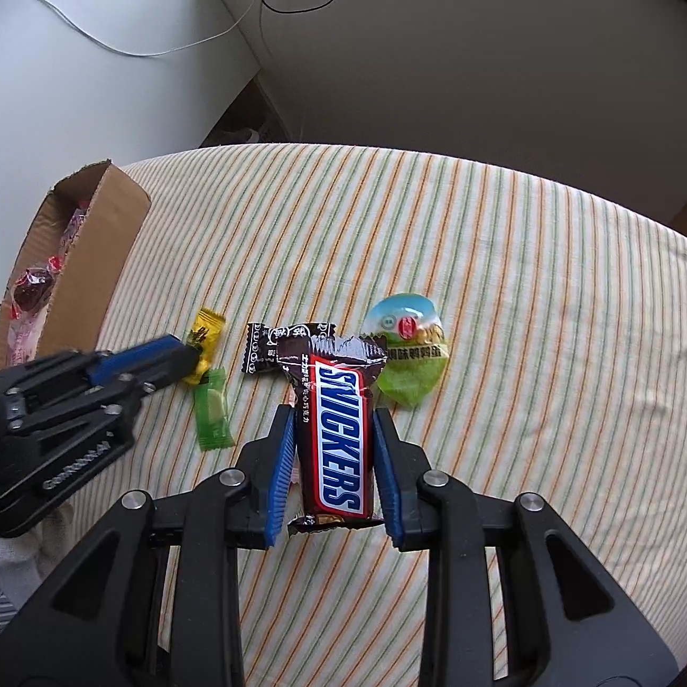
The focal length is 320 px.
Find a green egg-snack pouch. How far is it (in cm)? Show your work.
Location: (407, 321)
Edges: (392, 295), (422, 398)
Size in the image = sqrt((422 - 392)**2 + (398 - 295)**2) = 107 px
Actual size ~ 4.7 cm
Distance from the camera = focal length * actual size / size in the image = 320 * 4.7 / 107 = 14.1 cm
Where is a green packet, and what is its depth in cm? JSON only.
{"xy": [210, 397], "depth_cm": 17.2}
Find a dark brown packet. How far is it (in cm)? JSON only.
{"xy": [333, 373], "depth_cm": 11.1}
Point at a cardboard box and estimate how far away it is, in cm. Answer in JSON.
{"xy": [119, 203], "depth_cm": 20.7}
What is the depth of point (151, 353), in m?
0.155
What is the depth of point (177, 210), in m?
0.228
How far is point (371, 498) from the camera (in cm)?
9.4
